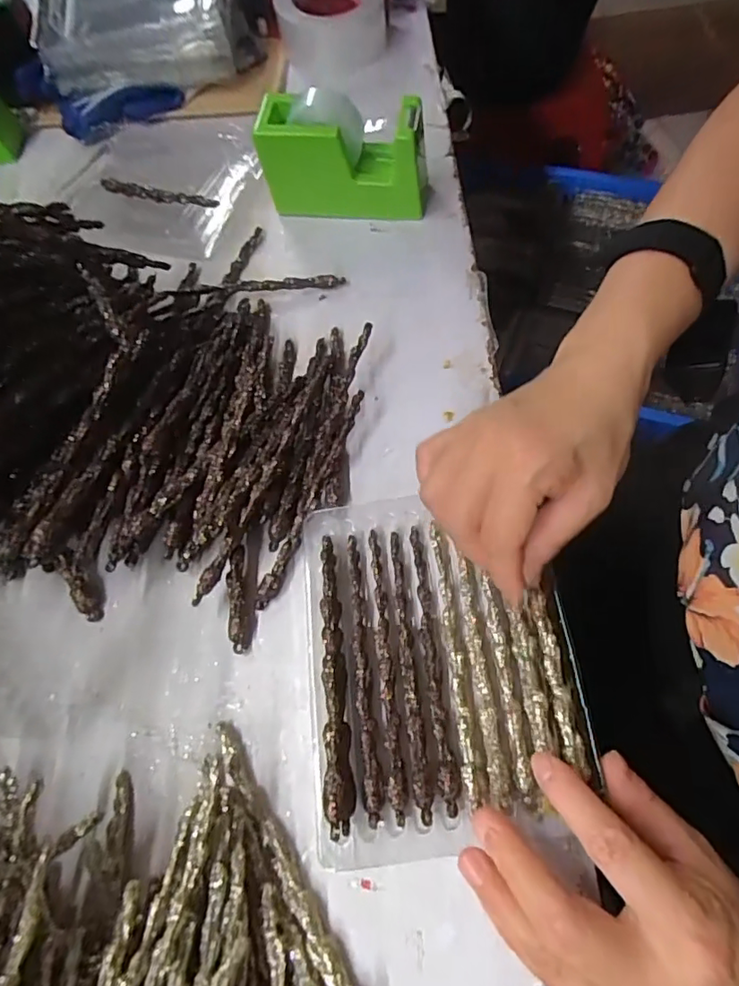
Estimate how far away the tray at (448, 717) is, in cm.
29.6
